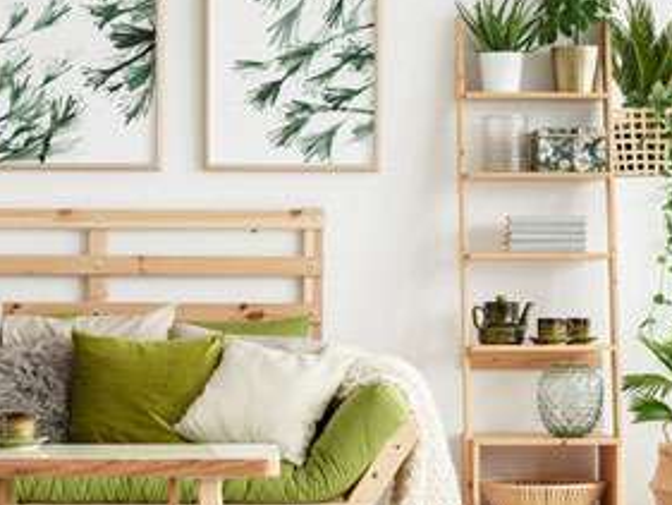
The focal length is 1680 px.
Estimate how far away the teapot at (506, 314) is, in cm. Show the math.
Endpoints: (473, 312), (531, 309)
Actual span: about 18.6 cm
Span in pixels = sqrt((531 - 473)^2 + (312 - 309)^2) = 58 px
Distance from the camera = focal length * actual span / span in pixels = 1680 * 18.6 / 58 = 538.8 cm
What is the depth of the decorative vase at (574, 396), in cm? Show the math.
Endpoints: (570, 362), (570, 439)
Actual span: about 24.2 cm
Span in pixels = 439 - 362 = 77 px
Distance from the camera = focal length * actual span / span in pixels = 1680 * 24.2 / 77 = 528.0 cm
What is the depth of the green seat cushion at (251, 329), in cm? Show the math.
Endpoints: (175, 327), (310, 327)
Actual span: about 43.0 cm
Span in pixels = 310 - 175 = 135 px
Distance from the camera = focal length * actual span / span in pixels = 1680 * 43.0 / 135 = 535.1 cm
